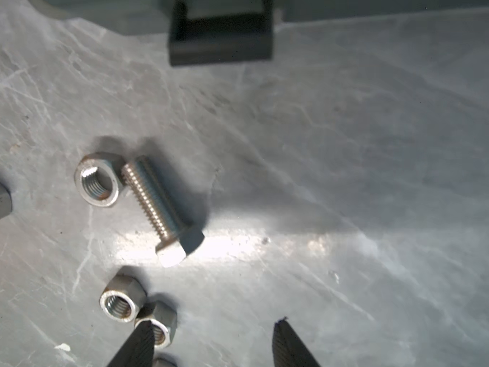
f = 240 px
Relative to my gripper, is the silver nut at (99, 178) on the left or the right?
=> left
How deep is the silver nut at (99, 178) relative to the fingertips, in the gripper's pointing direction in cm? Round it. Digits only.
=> 6
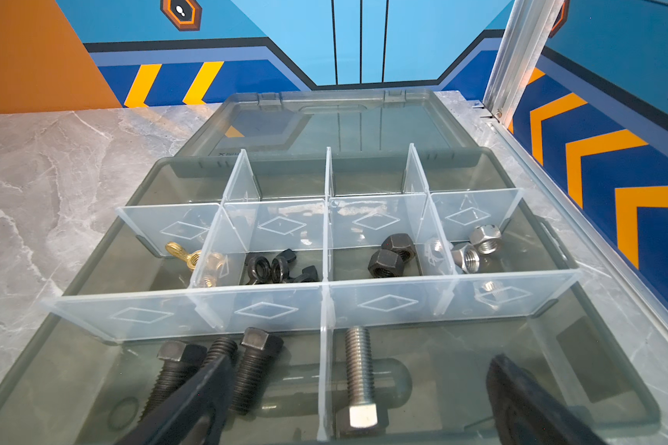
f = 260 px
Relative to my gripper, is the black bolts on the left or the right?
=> left
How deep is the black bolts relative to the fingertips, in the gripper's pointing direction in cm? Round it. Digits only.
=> 4
